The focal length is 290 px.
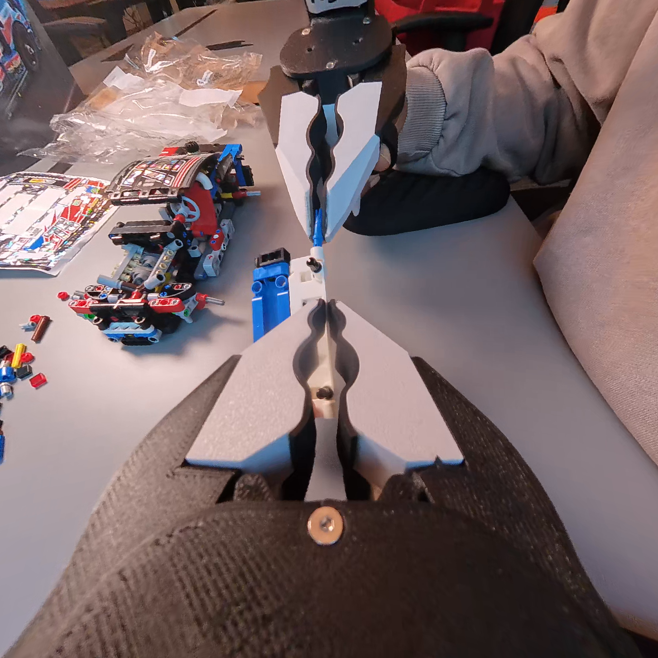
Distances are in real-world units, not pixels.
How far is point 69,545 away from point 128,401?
7.9cm

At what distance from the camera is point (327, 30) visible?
0.618 feet

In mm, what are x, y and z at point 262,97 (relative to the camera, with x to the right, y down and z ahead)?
(-43, -149, 186)

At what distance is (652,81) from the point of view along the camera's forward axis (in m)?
0.173

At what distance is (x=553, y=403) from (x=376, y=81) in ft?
0.730

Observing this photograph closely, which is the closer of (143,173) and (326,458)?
(326,458)

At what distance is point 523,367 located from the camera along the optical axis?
194 mm

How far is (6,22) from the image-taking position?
1.291ft

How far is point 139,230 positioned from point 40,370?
0.129 meters

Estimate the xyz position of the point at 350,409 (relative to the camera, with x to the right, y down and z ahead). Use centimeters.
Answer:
(0.6, 2.2, 7.6)

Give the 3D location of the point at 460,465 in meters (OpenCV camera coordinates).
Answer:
(0.029, 0.031, 0.064)

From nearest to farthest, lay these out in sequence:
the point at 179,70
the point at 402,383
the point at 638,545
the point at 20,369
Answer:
the point at 402,383, the point at 638,545, the point at 20,369, the point at 179,70

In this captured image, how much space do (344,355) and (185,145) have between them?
0.318m

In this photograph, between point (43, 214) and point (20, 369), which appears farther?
point (43, 214)

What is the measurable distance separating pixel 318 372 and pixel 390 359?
0.054 m

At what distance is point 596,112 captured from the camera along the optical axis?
0.240 meters

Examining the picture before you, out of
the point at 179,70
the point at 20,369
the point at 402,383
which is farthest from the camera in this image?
the point at 179,70

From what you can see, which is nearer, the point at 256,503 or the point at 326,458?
the point at 256,503

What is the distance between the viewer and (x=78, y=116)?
390 mm

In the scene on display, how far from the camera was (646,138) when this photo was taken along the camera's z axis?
172 millimetres

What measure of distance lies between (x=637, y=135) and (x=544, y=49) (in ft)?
0.504

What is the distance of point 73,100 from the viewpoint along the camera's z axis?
1.610 ft

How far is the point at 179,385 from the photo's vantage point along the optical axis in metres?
0.203
